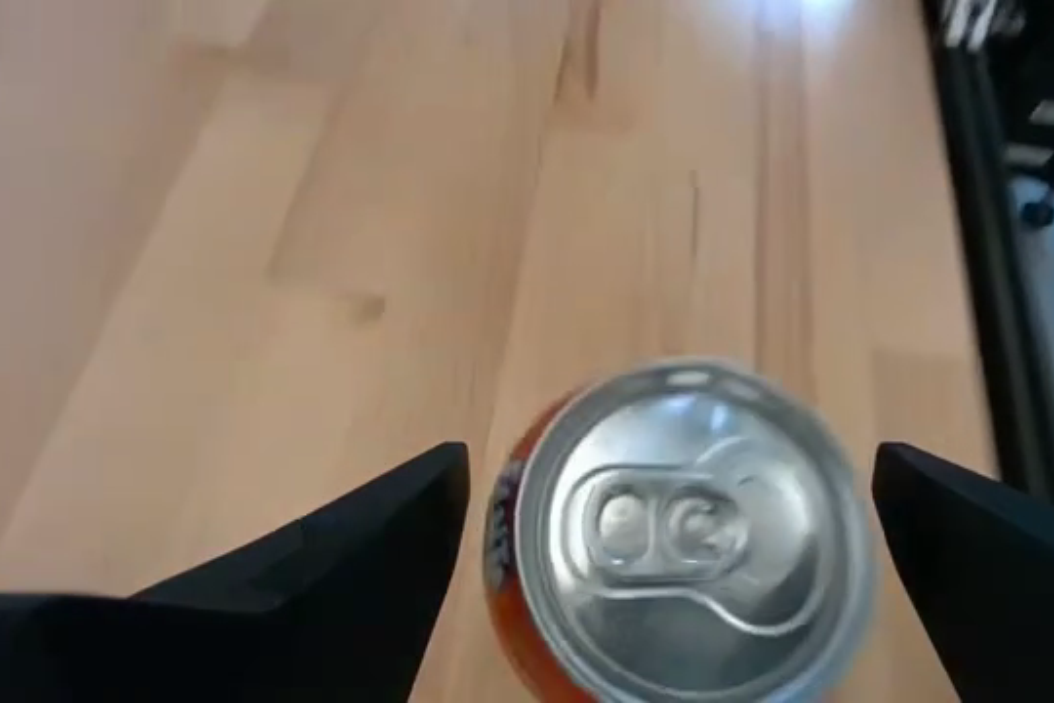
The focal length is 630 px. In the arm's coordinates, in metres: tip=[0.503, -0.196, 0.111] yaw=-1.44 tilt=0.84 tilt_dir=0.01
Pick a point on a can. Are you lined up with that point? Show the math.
Can: at (678, 543)
Where the gripper would land, going straight down: (667, 468)
Error right in the picture ≈ -0.002 m
Error up in the picture ≈ -0.015 m
Picture right, in the arm's axes = (cos(yaw), sin(yaw)) = (cos(-1.44), sin(-1.44)) = (0.130, -0.991)
Picture up, in the arm's axes = (-sin(yaw), cos(yaw)) = (0.991, 0.130)
Move = error right × picture right + error up × picture up = -0.002 × (0.130, -0.991) + (-0.015) × (0.991, 0.130) = (-0.015, 0.000) m
Goal = tip + move = (0.503, -0.196) + (-0.015, 0.000) = (0.488, -0.196) m
Length of the move = √((-0.015)² + 0.000²) = 0.015 m
Lined up (within 0.02 m)? 0.015 < 0.02, so yes
